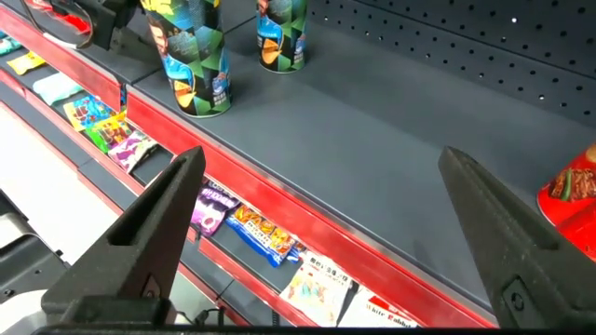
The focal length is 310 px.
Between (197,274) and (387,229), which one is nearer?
(387,229)

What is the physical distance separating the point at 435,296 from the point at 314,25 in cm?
43.2

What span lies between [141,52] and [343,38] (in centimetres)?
30.0

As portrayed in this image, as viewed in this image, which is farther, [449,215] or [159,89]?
[159,89]

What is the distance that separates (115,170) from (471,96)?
0.867m

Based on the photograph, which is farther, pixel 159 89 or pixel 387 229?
pixel 159 89

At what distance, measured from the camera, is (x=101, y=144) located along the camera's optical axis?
2.797 feet

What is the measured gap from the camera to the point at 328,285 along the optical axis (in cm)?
61.8

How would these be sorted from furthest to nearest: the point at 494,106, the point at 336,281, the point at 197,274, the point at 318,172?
the point at 197,274 → the point at 336,281 → the point at 494,106 → the point at 318,172

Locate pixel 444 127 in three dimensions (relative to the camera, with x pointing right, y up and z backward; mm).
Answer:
(173, 47, -360)

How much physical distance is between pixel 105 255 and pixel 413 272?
0.231 metres

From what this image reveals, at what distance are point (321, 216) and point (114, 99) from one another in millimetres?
323

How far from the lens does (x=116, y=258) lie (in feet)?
0.254

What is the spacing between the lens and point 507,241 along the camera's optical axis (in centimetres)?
8.7

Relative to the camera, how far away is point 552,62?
0.359 m

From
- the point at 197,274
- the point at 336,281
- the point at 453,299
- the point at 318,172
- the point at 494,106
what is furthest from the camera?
the point at 197,274

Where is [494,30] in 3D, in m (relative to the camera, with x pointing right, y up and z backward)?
(0.239, 0.168, -0.372)

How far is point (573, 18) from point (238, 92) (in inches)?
14.75

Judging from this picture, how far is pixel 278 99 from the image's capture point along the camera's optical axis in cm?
37.8

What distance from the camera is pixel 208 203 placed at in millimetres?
740

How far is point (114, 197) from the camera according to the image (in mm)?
1159

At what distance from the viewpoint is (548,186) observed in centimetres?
28.2

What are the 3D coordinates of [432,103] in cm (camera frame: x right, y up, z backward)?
(17.1, 8.1, -38.7)
